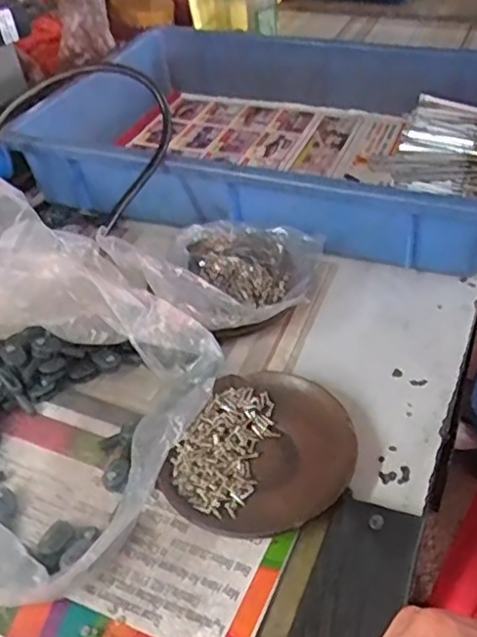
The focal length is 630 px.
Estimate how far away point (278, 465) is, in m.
0.36
